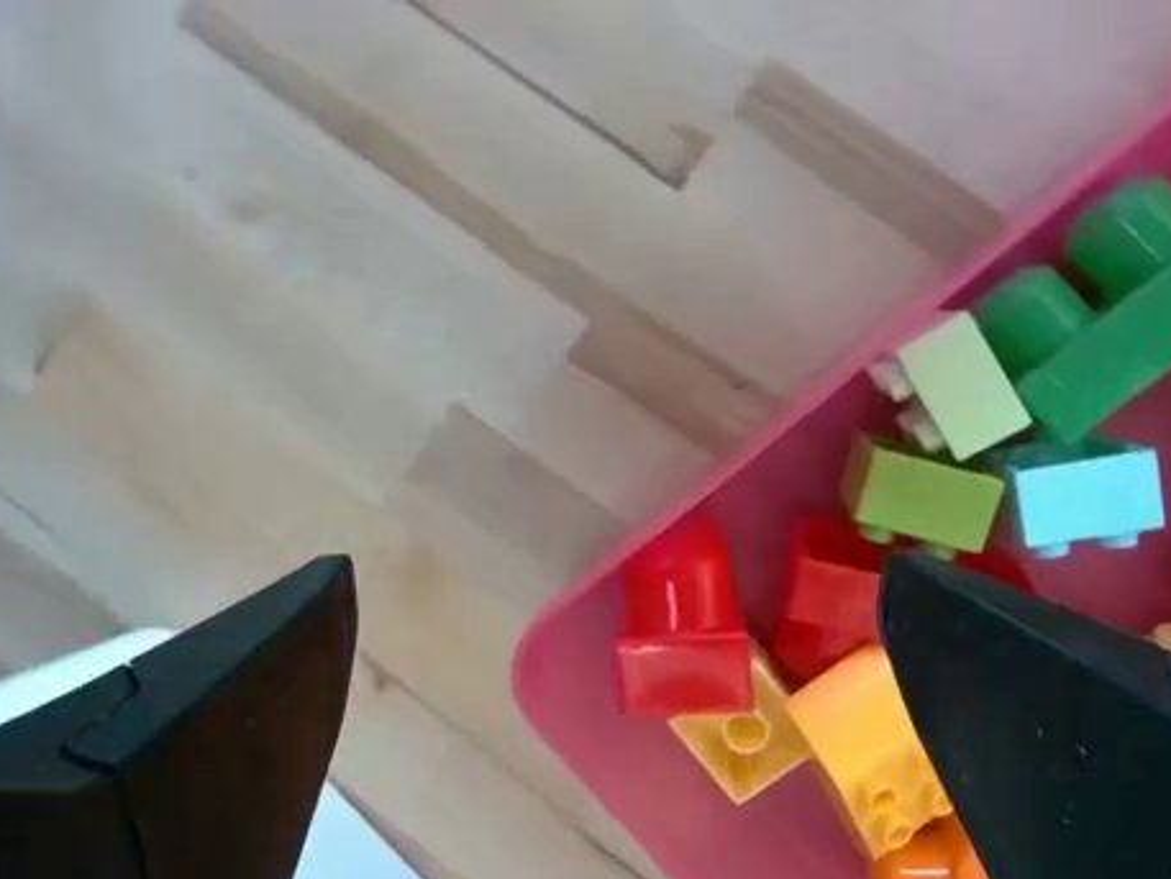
Prompt: Left or right: which direction should I push the blue brick @ [1085, 488] to close its gap with the photo's centre line?
a. right
b. left
Response: b

Prompt: Left or right: which direction should I push the blue brick @ [1085, 488] to widen its gap from the photo's centre line?
a. left
b. right
Response: b

